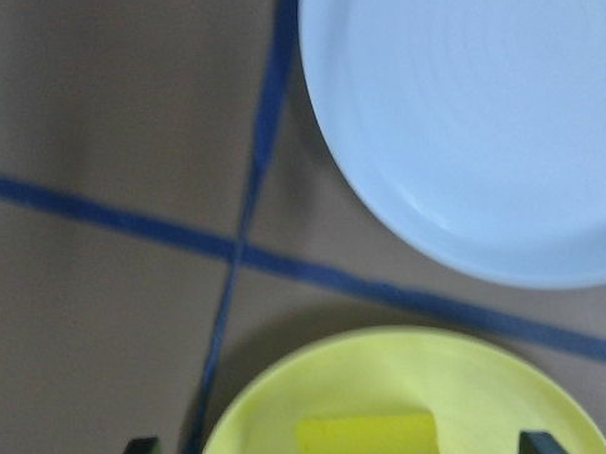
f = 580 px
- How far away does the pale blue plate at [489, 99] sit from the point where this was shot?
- approx. 24.1 centimetres
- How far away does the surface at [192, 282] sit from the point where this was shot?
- approx. 26.9 centimetres
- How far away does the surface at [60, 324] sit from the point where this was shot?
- approx. 27.7 centimetres
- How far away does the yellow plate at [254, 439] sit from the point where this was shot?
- approx. 27.5 centimetres
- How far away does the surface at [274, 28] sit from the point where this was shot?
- approx. 24.6 centimetres
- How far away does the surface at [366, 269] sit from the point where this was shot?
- approx. 26.2 centimetres
